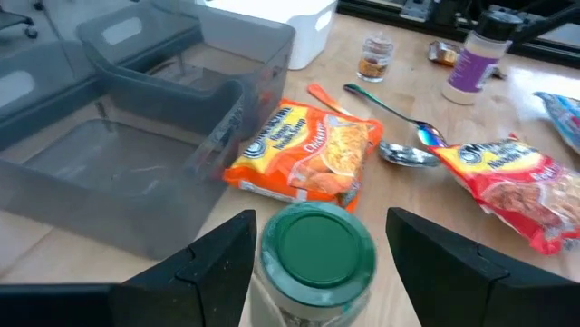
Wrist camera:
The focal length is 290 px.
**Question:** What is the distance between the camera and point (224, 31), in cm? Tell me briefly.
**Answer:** Roughly 37.1 centimeters.

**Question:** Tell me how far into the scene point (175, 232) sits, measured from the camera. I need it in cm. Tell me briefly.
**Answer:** Close to 19.4 centimeters.

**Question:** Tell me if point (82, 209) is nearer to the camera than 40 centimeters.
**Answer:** Yep.

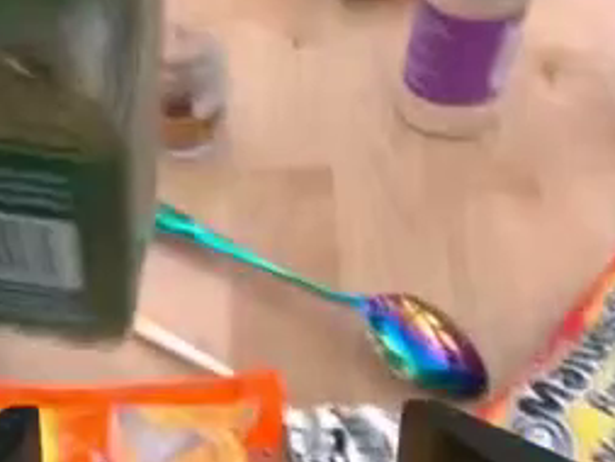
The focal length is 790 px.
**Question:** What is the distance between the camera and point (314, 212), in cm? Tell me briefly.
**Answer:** Roughly 37.2 centimeters.

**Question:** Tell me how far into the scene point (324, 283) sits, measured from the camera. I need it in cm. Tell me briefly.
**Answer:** Close to 34.8 centimeters.

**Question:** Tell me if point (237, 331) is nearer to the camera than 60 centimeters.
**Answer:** Yep.

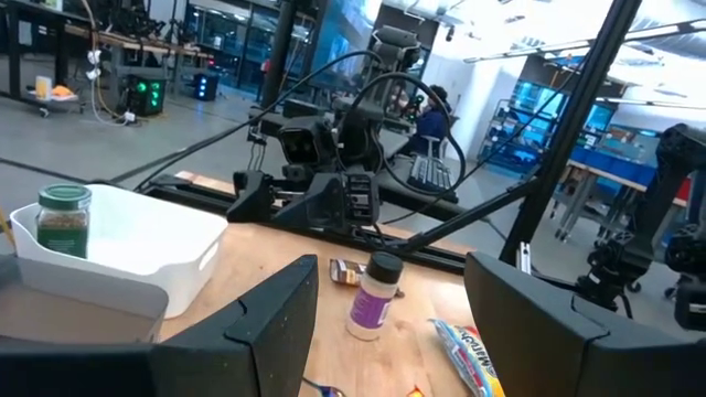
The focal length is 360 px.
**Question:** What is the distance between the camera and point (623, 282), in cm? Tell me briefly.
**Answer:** Roughly 76.7 centimeters.

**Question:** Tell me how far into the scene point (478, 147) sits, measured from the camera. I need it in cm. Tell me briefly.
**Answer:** Close to 534.7 centimeters.

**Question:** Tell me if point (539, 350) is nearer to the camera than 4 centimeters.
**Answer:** Nope.

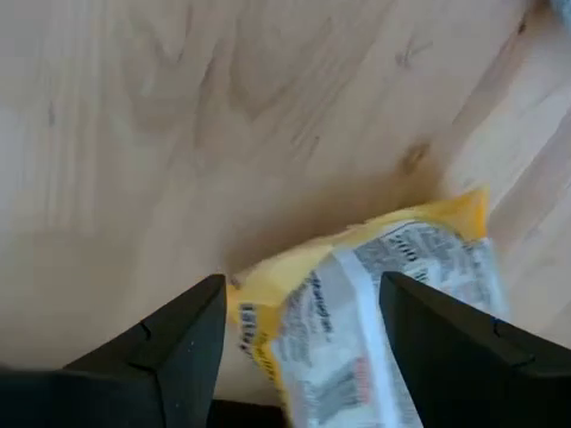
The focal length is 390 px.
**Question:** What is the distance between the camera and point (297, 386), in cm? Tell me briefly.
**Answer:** Roughly 15.8 centimeters.

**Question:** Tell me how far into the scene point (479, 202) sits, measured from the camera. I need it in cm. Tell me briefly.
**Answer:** Close to 14.5 centimeters.

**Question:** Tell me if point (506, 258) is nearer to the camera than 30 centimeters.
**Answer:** Yep.

